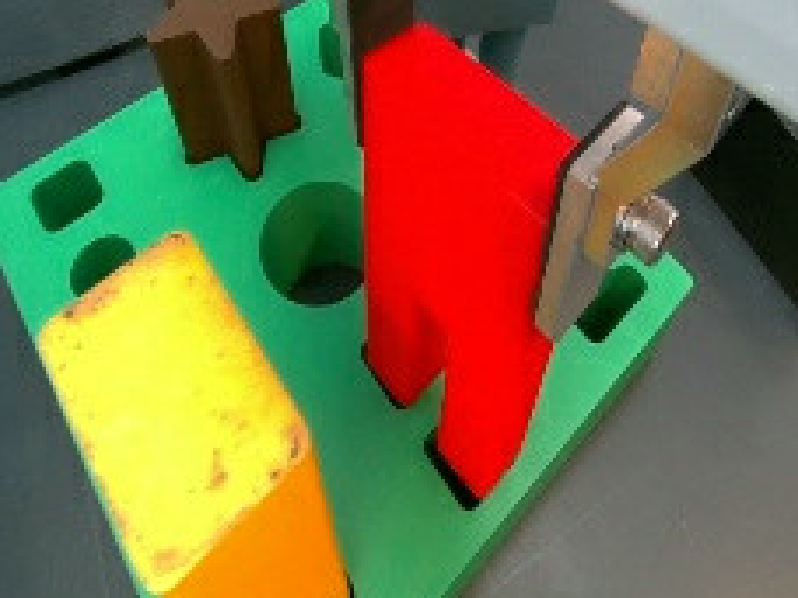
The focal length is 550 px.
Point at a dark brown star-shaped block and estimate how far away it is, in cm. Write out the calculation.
Location: (218, 57)
Edges: (166, 86), (285, 58)
Apparent size = sqrt((285 - 166)**2 + (86 - 58)**2) = 122 px
True size ~ 5.1 cm
Distance from the camera = focal length * true size / apparent size = 550 * 5.1 / 122 = 23.0 cm
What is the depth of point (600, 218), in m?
0.105
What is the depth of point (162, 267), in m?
0.111
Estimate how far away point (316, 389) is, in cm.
21.5
